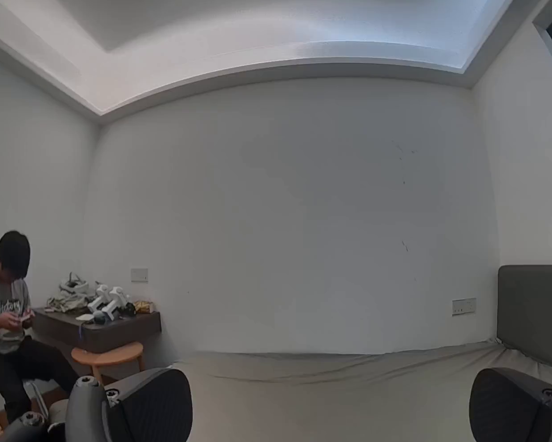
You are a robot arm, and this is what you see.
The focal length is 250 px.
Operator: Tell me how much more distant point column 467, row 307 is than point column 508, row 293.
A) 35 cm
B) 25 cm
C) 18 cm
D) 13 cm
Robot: C
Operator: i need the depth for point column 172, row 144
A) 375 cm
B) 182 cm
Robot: B
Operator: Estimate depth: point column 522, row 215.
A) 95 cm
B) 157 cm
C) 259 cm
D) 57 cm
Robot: A
